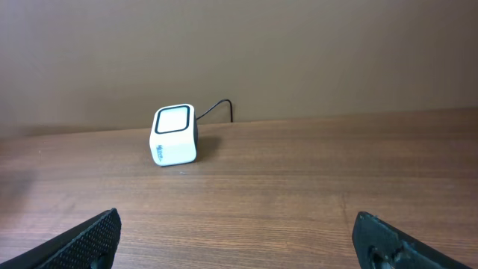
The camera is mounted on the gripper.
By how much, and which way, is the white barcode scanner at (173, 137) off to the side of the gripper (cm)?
12.6cm to the left

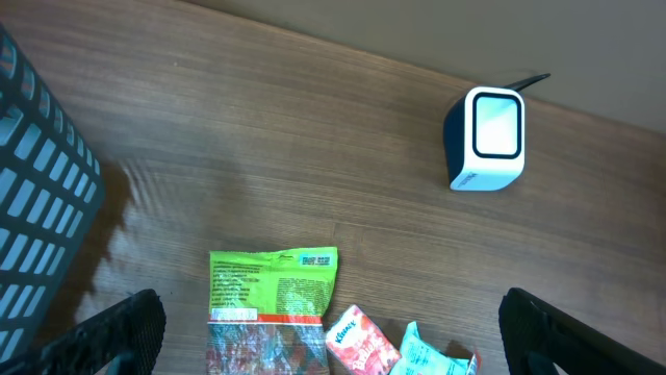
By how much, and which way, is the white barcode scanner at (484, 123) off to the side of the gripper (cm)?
19.2cm to the right

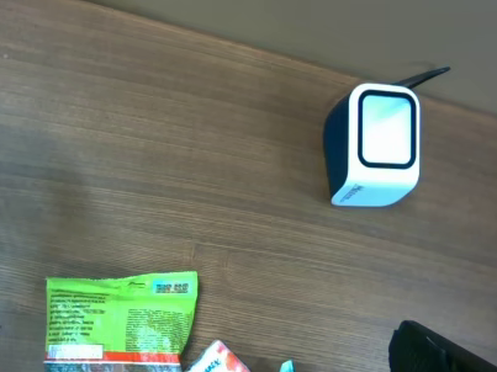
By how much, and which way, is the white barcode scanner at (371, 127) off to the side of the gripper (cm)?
19.2cm to the right

